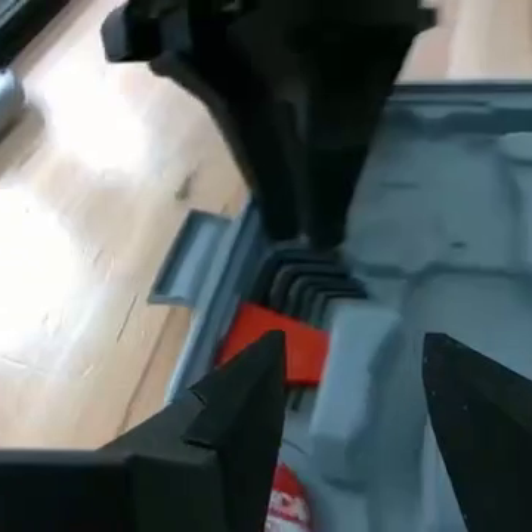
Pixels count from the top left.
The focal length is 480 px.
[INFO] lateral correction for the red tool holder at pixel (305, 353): Left: 0.01 metres
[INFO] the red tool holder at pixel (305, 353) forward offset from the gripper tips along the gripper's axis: 0.04 metres
